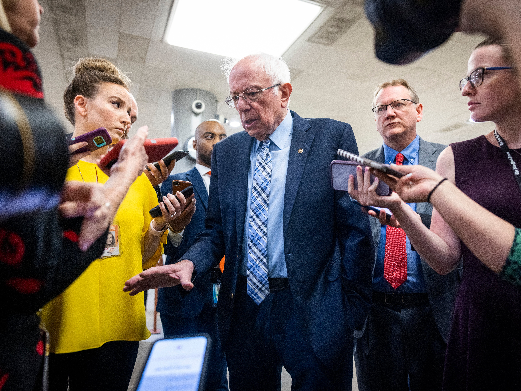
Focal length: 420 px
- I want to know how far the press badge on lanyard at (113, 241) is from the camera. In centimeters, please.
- roughly 95.2 centimetres
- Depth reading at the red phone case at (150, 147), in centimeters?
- roughly 75.6 centimetres
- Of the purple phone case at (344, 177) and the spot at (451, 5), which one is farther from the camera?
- the purple phone case at (344, 177)
